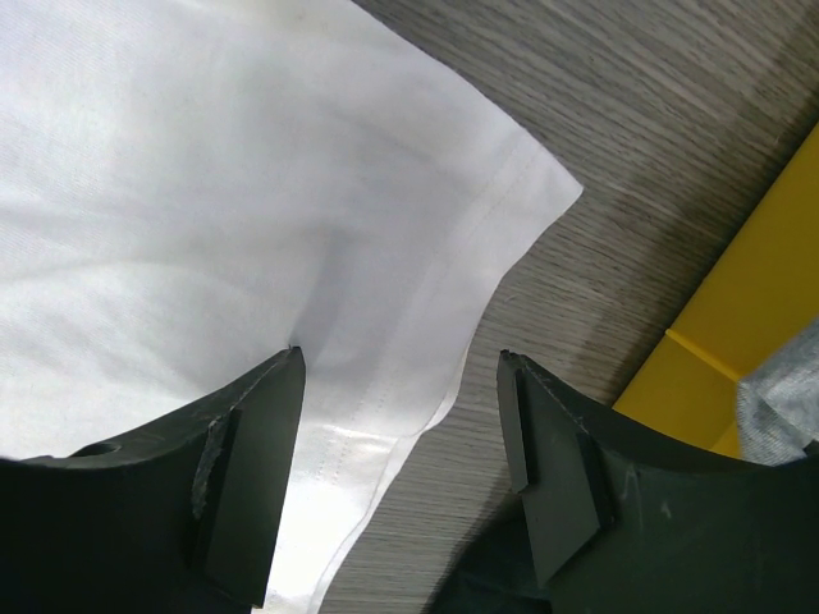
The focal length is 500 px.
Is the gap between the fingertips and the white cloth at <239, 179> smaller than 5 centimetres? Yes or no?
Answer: no
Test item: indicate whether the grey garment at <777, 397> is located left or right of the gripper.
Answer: right
